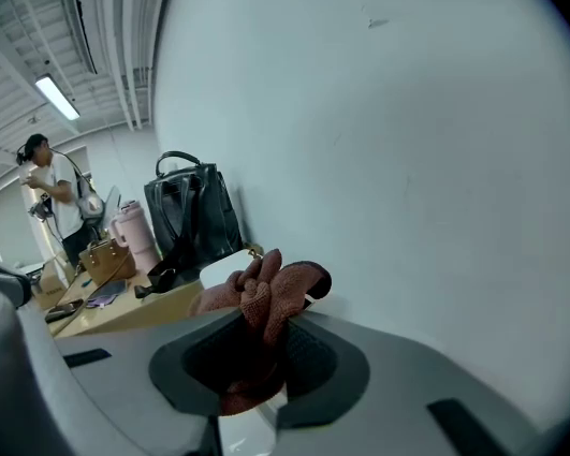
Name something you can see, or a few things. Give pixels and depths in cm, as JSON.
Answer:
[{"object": "red cloth", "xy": [276, 288], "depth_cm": 10.4}]

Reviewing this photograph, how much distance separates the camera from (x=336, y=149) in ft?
0.750

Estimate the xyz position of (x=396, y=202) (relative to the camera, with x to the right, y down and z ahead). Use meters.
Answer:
(0.147, -0.032, 0.194)

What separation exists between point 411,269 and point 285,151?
0.974 ft

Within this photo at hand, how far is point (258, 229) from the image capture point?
498mm

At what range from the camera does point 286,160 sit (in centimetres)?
31.3

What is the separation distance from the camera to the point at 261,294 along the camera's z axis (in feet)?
0.325

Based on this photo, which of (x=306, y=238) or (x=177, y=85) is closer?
(x=306, y=238)

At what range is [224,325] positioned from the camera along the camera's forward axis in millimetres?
75

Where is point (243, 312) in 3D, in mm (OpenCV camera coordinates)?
(-25, 54, 93)

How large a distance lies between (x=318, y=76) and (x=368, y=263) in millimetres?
307

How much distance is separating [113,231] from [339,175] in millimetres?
670

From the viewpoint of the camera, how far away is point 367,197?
222 millimetres

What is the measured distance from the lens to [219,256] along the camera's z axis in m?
0.428

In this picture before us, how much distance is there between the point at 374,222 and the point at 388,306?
0.148 meters

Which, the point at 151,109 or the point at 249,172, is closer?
the point at 249,172

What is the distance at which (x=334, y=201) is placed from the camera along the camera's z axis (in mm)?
266

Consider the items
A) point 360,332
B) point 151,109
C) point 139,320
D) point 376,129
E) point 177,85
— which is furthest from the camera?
point 151,109
